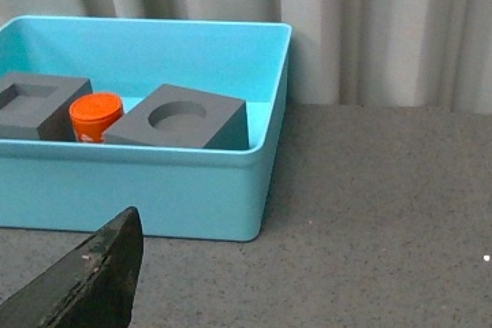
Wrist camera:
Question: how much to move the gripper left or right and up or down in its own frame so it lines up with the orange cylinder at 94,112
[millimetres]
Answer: You'd move 197 millimetres left and 178 millimetres down.

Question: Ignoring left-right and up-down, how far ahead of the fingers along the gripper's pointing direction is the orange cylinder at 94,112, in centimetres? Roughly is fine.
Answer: Around 33 centimetres forward.

